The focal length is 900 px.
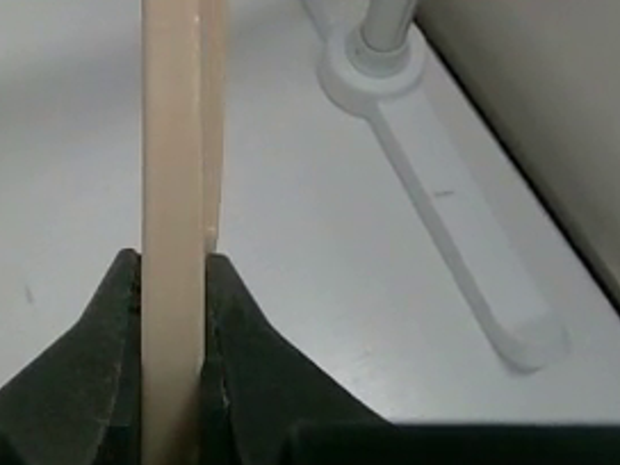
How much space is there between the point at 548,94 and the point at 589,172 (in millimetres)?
46

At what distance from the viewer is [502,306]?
48.1 centimetres

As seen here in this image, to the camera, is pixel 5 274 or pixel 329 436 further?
pixel 5 274

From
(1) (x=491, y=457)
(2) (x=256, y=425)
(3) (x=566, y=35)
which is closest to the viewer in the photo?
(1) (x=491, y=457)

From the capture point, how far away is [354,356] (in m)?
0.482

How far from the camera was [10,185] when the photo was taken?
483mm

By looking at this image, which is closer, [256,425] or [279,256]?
[256,425]

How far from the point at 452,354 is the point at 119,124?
22.1cm

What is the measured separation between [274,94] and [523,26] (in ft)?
0.464

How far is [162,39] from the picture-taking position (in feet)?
0.309

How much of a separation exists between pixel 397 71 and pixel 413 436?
481 millimetres

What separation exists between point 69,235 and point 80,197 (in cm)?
2.3

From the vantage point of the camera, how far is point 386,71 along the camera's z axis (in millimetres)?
502

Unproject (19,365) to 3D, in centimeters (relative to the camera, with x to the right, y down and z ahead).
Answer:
(-15.0, 6.9, 45.4)

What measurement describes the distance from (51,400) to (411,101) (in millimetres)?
442

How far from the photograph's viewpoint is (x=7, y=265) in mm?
469

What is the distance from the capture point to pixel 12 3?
1.703 feet

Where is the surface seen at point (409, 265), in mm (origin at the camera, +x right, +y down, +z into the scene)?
(51, 17, 502)

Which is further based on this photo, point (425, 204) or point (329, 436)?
point (425, 204)

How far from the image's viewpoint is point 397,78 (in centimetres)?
50.5

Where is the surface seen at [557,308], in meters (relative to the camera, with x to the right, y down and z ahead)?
(0.128, 0.039, 0.502)

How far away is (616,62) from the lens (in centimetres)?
43.9

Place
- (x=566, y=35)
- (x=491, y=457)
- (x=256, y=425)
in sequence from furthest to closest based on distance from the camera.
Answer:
(x=566, y=35), (x=256, y=425), (x=491, y=457)
